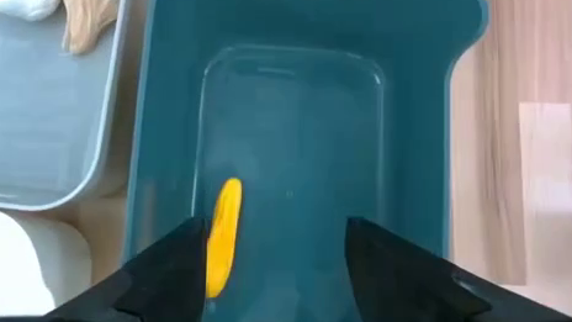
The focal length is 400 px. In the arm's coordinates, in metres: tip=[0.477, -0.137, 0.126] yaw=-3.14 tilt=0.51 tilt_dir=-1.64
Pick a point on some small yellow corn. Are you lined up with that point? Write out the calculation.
Small yellow corn: at (224, 236)
Spot straight below the gripper: (250, 236)
Gap right in the picture ≈ -0.015 m
Gap up in the picture ≈ 0.000 m
Picture right, in the arm's axes = (cos(yaw), sin(yaw)) = (cos(-3.14), sin(-3.14)) = (-1.000, -0.002)
Picture up, in the arm's axes = (-sin(yaw), cos(yaw)) = (0.002, -1.000)
Move = gap right * picture right + gap up * picture up = -0.015 * (-1.000, -0.002) + 0.000 * (0.002, -1.000) = (0.015, 0.000) m
Target = tip + move = (0.477, -0.137) + (0.015, 0.000) = (0.492, -0.137) m
Distance to move = sqrt(0.015^2 + 0.000^2) = 0.015 m
Lined up (within 0.02 m)? 0.015 < 0.02, so yes
